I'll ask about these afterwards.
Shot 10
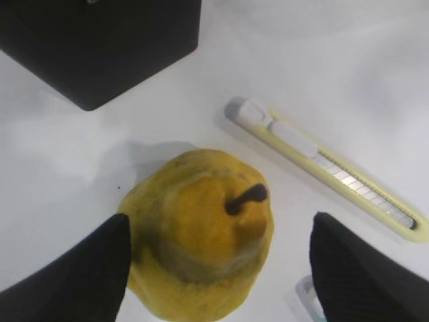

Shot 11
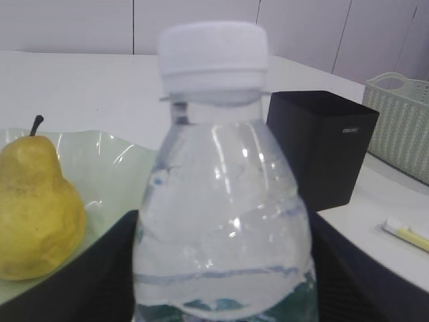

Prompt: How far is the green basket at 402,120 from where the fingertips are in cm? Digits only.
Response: 39.9

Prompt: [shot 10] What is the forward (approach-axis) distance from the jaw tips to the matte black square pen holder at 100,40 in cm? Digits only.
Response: 2.9

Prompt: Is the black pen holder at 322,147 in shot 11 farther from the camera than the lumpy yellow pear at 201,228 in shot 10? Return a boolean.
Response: True

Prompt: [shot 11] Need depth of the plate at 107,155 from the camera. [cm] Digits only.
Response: 30.3

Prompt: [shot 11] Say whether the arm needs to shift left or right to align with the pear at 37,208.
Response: left

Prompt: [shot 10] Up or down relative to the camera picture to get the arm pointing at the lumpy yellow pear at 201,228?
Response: up

